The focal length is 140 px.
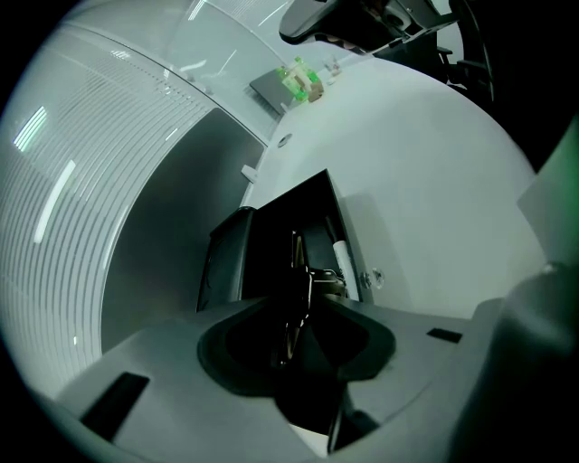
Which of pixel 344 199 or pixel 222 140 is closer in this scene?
pixel 344 199

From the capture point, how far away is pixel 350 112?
0.860 feet

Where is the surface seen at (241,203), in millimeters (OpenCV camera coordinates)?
(-149, -73, 390)

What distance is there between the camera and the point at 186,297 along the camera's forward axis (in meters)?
0.24

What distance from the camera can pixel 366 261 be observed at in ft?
0.43

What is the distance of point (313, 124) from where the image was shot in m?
0.35

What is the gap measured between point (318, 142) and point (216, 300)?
1.208 ft

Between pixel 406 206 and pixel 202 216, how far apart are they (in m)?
0.39

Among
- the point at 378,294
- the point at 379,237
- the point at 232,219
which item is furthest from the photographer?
the point at 232,219

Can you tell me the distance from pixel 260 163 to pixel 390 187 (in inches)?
17.41

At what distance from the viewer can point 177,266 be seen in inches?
9.45

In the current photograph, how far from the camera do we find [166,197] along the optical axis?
237 mm

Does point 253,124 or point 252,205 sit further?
point 253,124

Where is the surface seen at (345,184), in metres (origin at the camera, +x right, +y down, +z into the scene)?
(0.081, -0.065, 0.191)

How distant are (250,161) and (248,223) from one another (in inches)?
13.65

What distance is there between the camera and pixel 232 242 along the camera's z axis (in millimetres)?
193

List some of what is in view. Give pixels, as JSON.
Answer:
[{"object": "black clip", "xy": [303, 277]}]

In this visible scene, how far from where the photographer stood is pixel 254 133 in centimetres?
48.2
